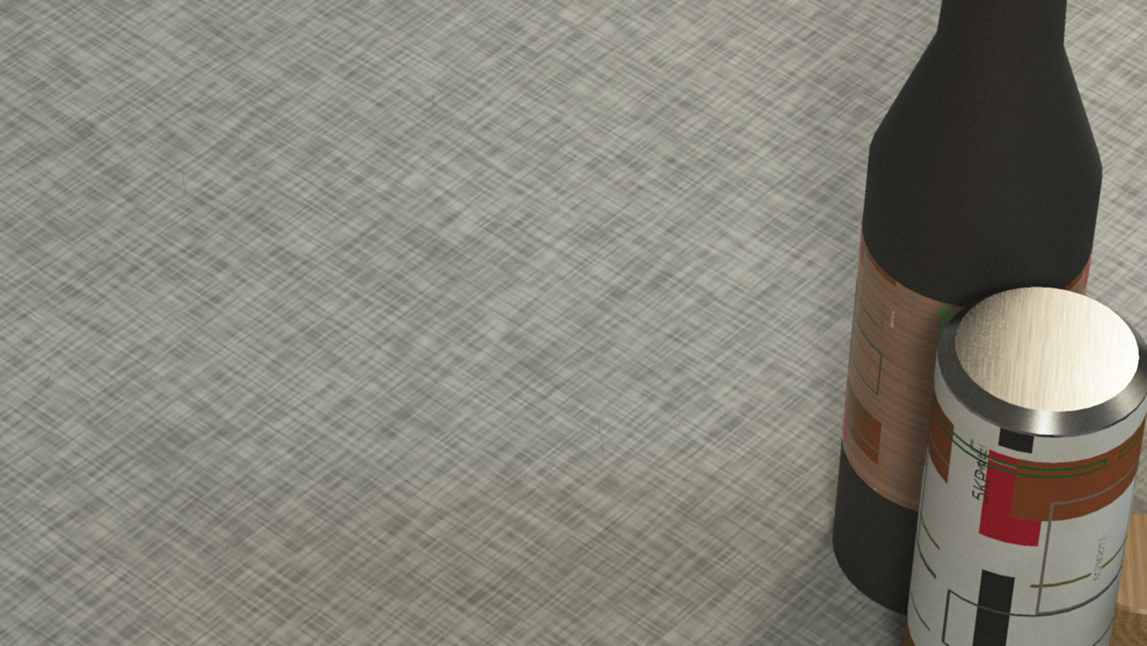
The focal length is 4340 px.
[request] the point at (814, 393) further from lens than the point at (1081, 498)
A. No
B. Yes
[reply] B
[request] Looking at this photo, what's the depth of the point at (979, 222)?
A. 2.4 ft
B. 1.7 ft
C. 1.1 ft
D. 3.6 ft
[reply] D
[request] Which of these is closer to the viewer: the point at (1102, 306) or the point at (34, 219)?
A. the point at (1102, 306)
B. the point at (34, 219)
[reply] A
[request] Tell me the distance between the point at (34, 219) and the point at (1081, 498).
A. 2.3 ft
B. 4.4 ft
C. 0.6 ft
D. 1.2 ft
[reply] D
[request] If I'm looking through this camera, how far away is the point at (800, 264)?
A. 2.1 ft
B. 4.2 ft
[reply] B
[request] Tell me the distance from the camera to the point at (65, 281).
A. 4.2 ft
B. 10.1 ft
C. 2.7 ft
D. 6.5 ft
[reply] A
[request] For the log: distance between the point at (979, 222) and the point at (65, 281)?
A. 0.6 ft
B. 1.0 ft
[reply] B
